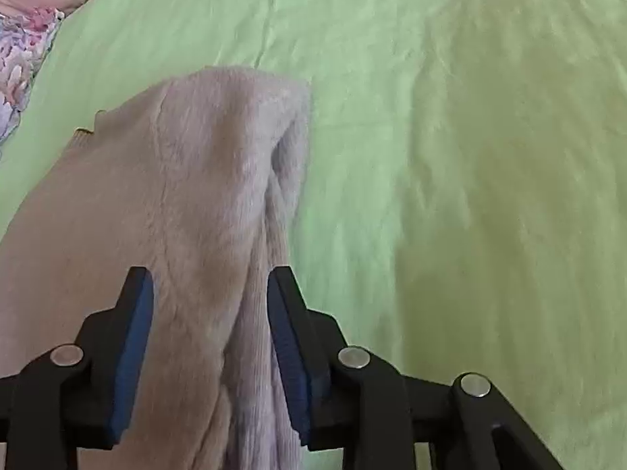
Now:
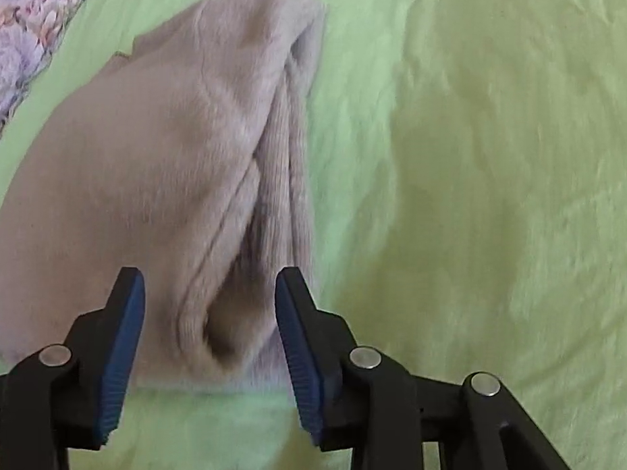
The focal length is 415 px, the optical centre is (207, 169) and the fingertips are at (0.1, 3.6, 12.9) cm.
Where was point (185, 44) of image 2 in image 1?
[145, 148]
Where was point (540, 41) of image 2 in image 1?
[587, 156]
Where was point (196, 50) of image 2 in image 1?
[156, 162]
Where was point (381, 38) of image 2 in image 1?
[382, 131]
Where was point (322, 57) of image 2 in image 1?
[311, 157]
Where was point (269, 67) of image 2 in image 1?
[244, 201]
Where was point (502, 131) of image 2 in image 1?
[535, 303]
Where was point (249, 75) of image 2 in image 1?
[219, 214]
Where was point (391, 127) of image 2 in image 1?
[396, 271]
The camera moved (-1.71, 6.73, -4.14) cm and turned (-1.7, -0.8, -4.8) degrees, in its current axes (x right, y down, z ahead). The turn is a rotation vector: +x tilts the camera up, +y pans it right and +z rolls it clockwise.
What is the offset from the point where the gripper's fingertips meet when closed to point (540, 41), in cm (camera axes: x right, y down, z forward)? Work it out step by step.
Same point in image 1: (587, 156)
Lens distortion: too large to triangulate
Depth by eye ~ 14.8 cm
Right of the camera ~ 16.5 cm
Down from the camera ~ -6.3 cm
From the fingertips = (right, down, depth) - fingertips = (16.5, -6.3, 14.8) - (0.1, 3.6, 12.9) = (16.4, -9.9, 1.9) cm
Would closing now pinch that exact spot? no
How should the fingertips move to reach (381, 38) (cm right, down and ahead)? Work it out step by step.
Same point in image 1: (382, 131)
Lens distortion: too large to triangulate
Depth by eye ~ 24.4 cm
Right of the camera ~ 11.4 cm
Down from the camera ~ -8.5 cm
From the fingertips = (right, down, depth) - fingertips = (11.4, -8.5, 24.4) - (0.1, 3.6, 12.9) = (11.3, -12.1, 11.5) cm
Would closing now pinch that exact spot? no
